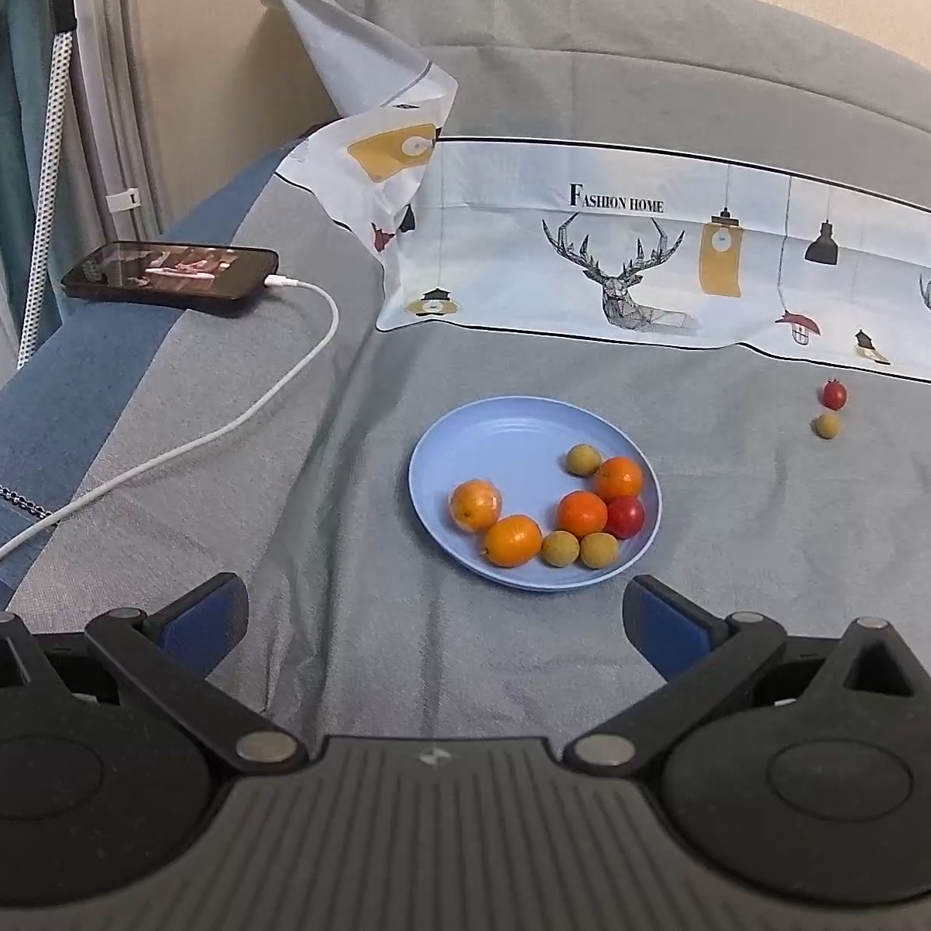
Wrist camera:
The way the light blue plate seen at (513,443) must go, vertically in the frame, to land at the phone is up.
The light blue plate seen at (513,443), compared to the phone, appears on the right side in the image.
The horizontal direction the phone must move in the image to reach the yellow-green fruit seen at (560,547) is right.
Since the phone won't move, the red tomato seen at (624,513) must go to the left in the image to meet it.
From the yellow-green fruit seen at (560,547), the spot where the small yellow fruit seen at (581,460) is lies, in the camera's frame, 3.1 cm to the right, 5.9 cm up and 6.7 cm forward.
